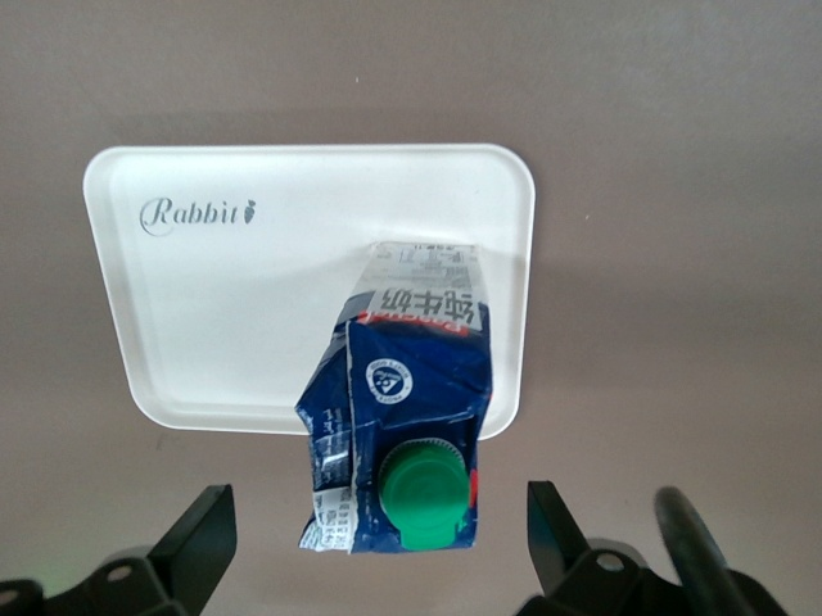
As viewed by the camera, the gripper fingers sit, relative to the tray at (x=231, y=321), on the right.
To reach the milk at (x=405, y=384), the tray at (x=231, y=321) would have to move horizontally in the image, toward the right.
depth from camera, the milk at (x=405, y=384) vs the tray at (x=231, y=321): closer
